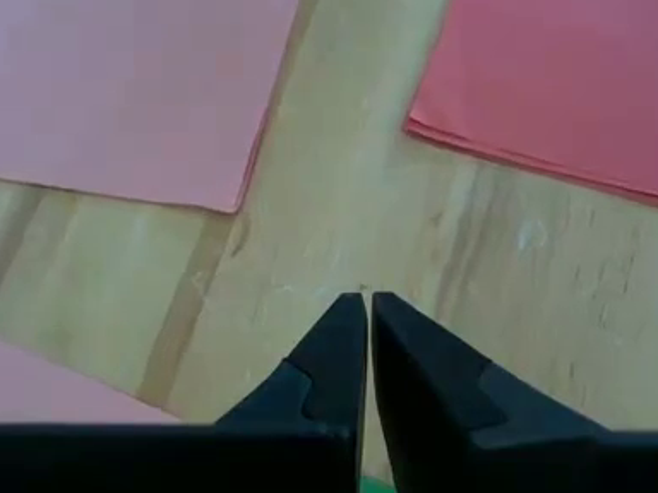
Q1. Please report the distance between the lens and the point at x=199, y=180. I need it in cm. No need to be exact. Say it as you would aloud.
A1. Twenty-six centimetres

Q2. Distance from camera: which is greater, the point at x=540, y=283 or the point at x=425, y=35?
A2. The point at x=425, y=35

Q3. Depth reading at the point at x=189, y=307 (cm)? No need to be exact. Say it as you would aloud.
A3. Twenty-five centimetres

Q4. I need to know which of the point at x=293, y=84 and the point at x=485, y=285 is farther from the camera.
A4. The point at x=293, y=84

Q5. What's the range from the camera to the point at x=215, y=136 (cm)? No need to be exact. Say it as you would aloud.
A5. Twenty-seven centimetres

Q6. Compute the norm of the vector from the point at x=540, y=283 to the point at x=199, y=180. I need it in cm. No need to be exact. Say it as you would aloud.
A6. Sixteen centimetres

Q7. Kindly provide the distance between the point at x=485, y=285 and the point at x=293, y=84. I need it in cm. No need to be exact. Say it as you would aloud.
A7. Thirteen centimetres

